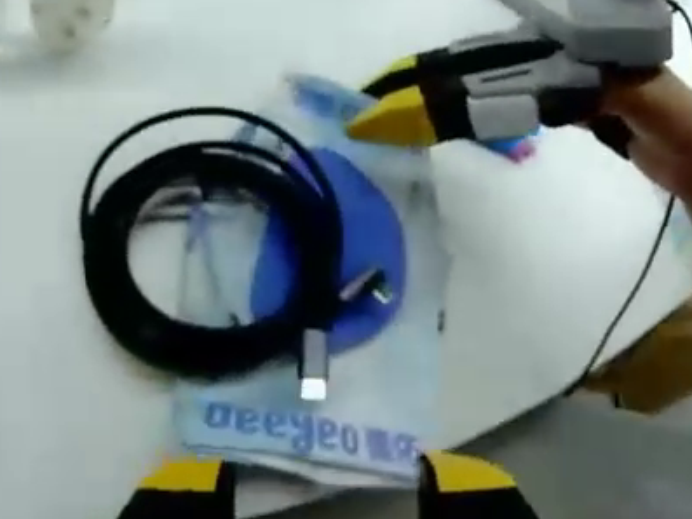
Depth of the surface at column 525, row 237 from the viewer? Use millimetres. About 284 millimetres
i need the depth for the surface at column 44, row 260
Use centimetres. About 11.1 centimetres
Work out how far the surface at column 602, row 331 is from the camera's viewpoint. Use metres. About 0.309 metres
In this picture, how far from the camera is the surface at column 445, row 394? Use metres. About 0.178 metres
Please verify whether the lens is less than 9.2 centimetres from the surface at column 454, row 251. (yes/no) No
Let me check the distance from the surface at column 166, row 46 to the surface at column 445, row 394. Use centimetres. About 26.6 centimetres
